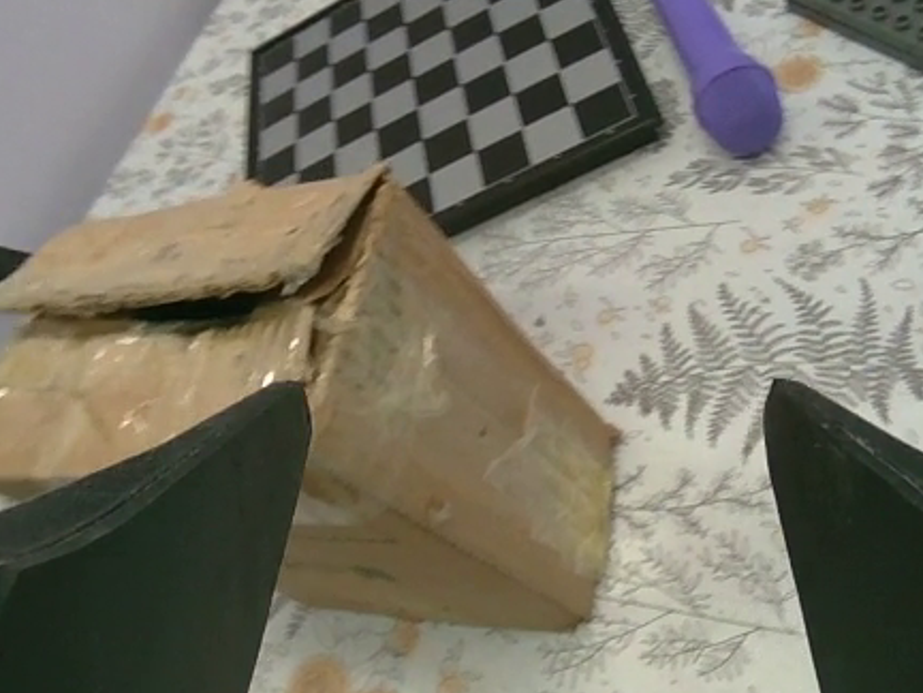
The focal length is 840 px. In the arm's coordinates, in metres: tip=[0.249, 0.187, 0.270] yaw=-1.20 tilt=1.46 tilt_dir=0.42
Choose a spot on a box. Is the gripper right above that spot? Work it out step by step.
Box: pixel (460, 471)
Spot straight below the gripper: (798, 655)
Offset right in the image ≈ -0.084 m
Offset up in the image ≈ 0.042 m
Image right, in the arm's axes = (cos(yaw), sin(yaw)) = (cos(-1.20), sin(-1.20)) = (0.362, -0.932)
Image up, in the arm's axes = (-sin(yaw), cos(yaw)) = (0.932, 0.362)
Move = offset right * image right + offset up * image up = -0.084 * (0.362, -0.932) + 0.042 * (0.932, 0.362) = (0.009, 0.093) m
New position = tip + move = (0.249, 0.187) + (0.009, 0.093) = (0.258, 0.280) m
Length of the move = sqrt(0.009^2 + 0.093^2) = 0.093 m
Lined up (within 0.02 m)? 0.093 >= 0.02, so no
